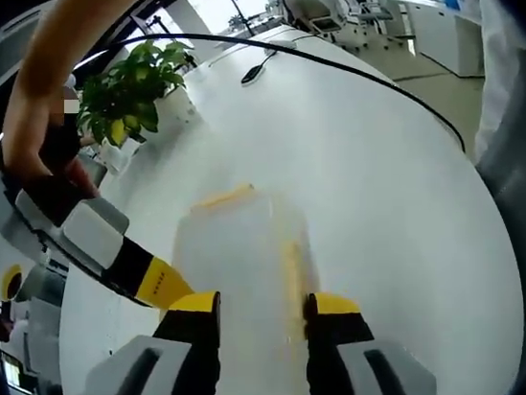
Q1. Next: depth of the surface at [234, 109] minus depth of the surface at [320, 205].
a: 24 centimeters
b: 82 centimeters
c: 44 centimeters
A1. a

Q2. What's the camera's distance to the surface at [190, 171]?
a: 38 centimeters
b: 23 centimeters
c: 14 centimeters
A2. a

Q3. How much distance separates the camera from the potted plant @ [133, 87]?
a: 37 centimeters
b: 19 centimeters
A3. a

